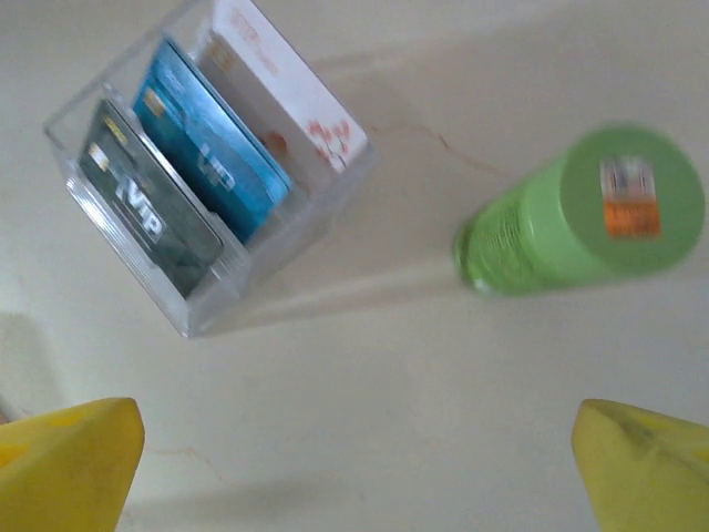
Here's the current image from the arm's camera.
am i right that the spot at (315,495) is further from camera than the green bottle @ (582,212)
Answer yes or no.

Yes

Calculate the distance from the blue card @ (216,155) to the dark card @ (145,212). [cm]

About 4.3 cm

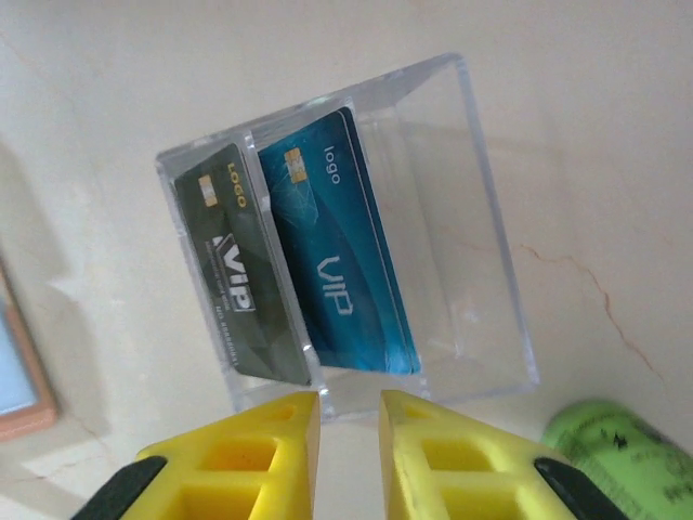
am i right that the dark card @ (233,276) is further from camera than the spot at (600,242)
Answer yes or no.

No

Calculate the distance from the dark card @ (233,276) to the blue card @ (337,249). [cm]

About 4.6 cm

